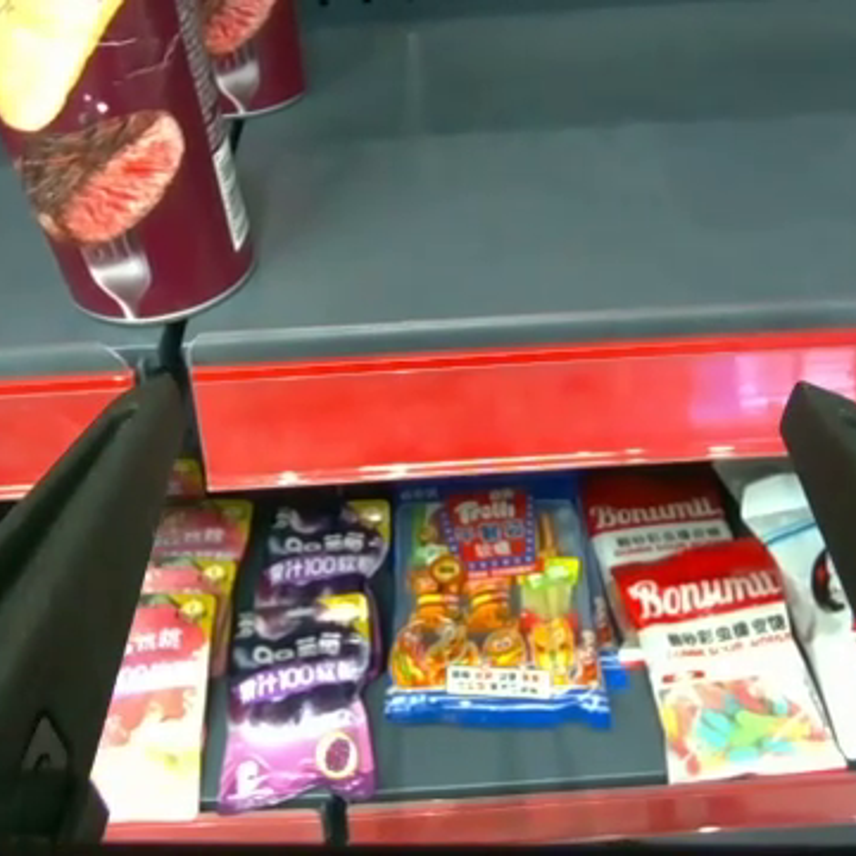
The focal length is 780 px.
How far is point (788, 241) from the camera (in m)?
0.275
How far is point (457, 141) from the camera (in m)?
0.343
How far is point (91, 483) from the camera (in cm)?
9.6
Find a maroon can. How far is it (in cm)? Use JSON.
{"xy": [89, 67], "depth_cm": 20.7}
